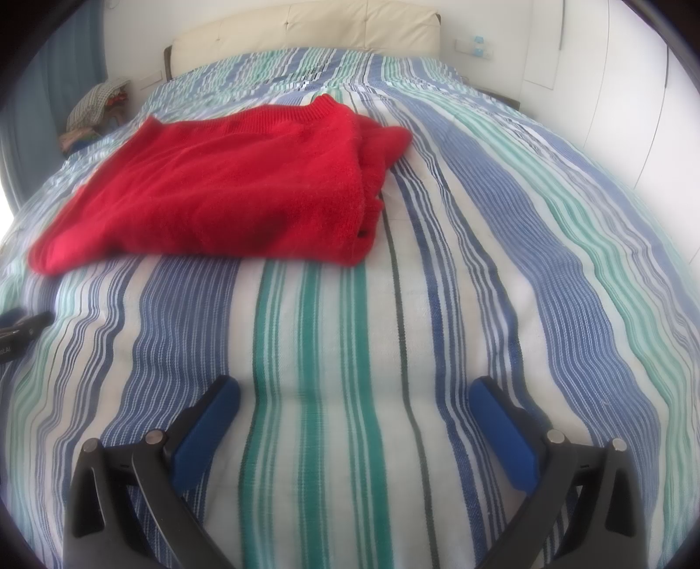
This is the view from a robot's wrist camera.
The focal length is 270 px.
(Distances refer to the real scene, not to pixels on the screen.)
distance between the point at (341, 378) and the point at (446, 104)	46 centimeters
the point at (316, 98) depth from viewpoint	22 centimeters
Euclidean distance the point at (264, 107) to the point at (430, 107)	24 centimeters
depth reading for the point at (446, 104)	34 centimeters
